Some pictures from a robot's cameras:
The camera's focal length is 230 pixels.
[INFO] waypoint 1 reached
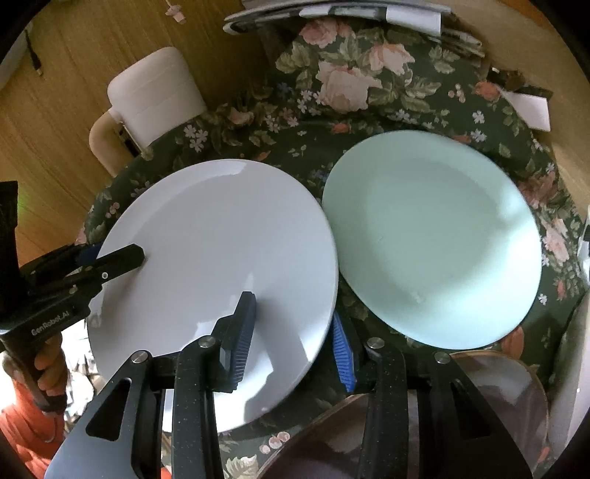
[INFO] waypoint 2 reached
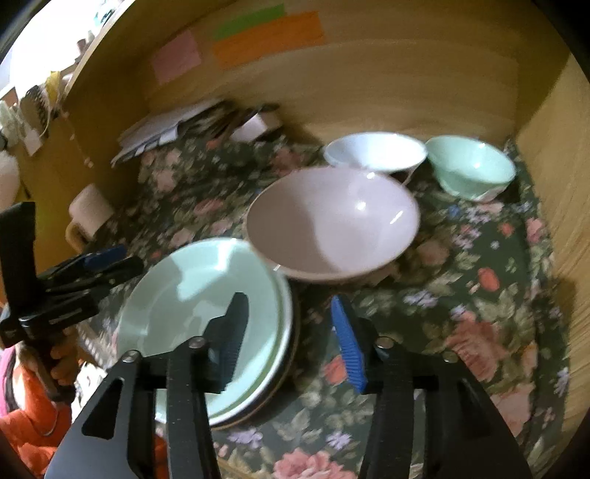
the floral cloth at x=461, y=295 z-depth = 0.159 m
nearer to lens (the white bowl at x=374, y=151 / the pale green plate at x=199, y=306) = The pale green plate
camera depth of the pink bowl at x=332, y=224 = 0.247 m
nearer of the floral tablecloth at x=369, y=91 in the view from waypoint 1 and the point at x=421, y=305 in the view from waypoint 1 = The point at x=421, y=305 in the view from waypoint 1
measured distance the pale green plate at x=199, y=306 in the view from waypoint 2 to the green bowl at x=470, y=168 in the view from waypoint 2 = 0.426 m
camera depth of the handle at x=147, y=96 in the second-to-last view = 0.130 m
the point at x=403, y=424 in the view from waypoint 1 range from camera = 0.039 m
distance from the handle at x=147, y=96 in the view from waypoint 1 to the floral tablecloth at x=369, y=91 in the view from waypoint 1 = 0.184 m
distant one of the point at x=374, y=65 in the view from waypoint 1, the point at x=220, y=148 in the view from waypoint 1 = The point at x=220, y=148 in the view from waypoint 1
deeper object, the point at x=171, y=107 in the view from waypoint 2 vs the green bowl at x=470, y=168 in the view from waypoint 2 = The point at x=171, y=107 in the view from waypoint 2
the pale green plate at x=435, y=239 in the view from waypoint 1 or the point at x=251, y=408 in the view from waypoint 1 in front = The point at x=251, y=408 in the view from waypoint 1
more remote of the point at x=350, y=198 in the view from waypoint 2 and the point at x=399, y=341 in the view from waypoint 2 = The point at x=350, y=198 in the view from waypoint 2
